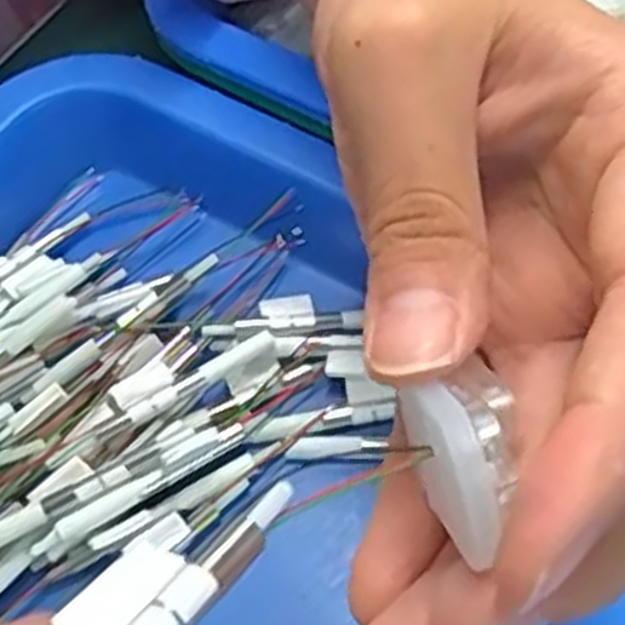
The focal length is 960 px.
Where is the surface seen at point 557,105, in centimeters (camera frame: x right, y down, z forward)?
(3.8, -3.2, 14.1)

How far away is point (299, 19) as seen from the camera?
0.293m

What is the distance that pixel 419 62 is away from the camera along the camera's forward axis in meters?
0.141

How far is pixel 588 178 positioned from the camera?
5.43 inches

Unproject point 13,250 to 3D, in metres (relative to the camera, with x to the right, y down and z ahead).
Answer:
(-0.083, -0.019, 0.287)

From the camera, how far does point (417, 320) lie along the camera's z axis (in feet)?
0.442

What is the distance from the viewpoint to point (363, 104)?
14.5 cm

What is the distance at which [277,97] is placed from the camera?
26.9 cm

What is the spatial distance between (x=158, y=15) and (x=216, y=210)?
61 mm

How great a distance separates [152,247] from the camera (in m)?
0.290

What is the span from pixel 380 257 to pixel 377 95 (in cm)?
2.5

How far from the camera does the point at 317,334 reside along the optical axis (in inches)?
10.47

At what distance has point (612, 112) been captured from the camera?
5.22 inches

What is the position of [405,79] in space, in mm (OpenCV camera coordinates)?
(14, -35, 140)
